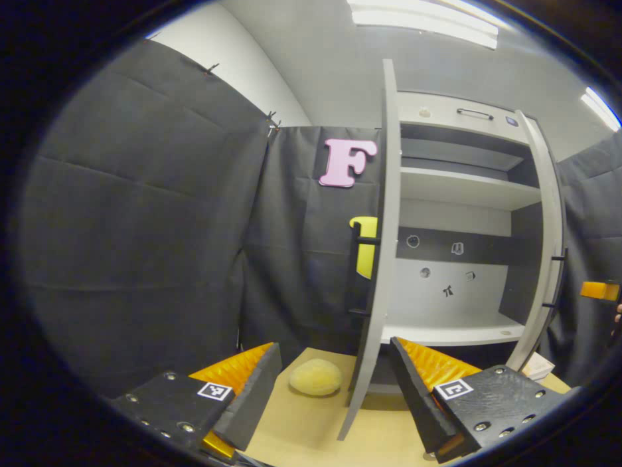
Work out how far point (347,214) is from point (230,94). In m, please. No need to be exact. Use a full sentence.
The Euclidean distance from point (347,214) to point (230,94) measures 1.01 meters.
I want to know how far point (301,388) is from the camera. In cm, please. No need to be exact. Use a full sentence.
In camera coordinates, point (301,388) has a depth of 55 centimeters.
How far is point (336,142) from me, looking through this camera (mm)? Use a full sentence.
From the viewpoint of this photo, point (336,142) is 1152 millimeters away.
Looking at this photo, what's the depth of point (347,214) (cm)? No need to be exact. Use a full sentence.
In camera coordinates, point (347,214) has a depth of 103 centimeters.
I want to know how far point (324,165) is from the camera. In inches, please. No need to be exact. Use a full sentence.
The camera is separated from point (324,165) by 45 inches.
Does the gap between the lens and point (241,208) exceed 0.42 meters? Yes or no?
yes
